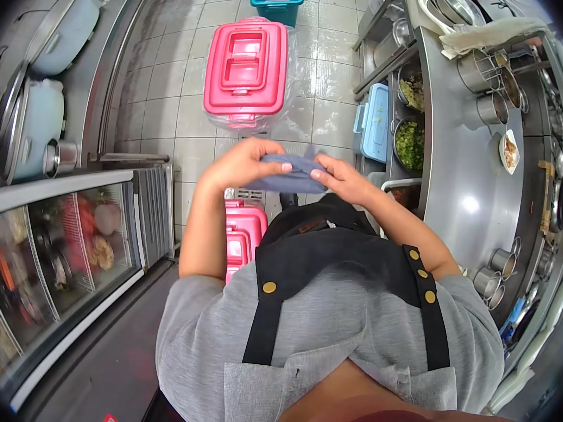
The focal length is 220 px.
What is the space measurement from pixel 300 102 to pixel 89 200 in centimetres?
132.7

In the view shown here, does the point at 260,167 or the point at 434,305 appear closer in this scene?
the point at 434,305

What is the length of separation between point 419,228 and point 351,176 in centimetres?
15.7

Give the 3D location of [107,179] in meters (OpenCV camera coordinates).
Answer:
(-0.742, -0.135, 0.699)

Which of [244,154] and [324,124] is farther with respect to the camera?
[324,124]

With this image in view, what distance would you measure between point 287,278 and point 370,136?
0.845m

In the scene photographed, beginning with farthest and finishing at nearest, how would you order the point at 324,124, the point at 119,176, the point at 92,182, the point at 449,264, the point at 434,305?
the point at 324,124
the point at 119,176
the point at 92,182
the point at 449,264
the point at 434,305

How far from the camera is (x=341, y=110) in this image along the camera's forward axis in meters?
1.230

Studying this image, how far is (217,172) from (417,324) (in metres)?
0.326

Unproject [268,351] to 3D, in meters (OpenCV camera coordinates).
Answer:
(-0.012, 0.131, 0.171)

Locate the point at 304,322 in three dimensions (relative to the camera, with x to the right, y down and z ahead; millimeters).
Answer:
(23, 113, 197)

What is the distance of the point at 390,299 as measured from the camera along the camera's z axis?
0.193 meters

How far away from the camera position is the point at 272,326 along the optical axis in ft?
0.642

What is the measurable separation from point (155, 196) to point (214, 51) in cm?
78.5

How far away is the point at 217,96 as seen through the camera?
70.0 centimetres

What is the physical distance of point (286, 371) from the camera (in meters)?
0.136

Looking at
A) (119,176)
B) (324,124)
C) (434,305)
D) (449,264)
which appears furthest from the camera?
(324,124)

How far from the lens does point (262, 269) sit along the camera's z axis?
26.4cm

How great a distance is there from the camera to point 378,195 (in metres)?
0.367

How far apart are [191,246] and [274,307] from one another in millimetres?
196

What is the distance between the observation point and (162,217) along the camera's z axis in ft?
3.679

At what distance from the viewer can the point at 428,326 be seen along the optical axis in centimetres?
15.9

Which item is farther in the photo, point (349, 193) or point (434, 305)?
point (349, 193)
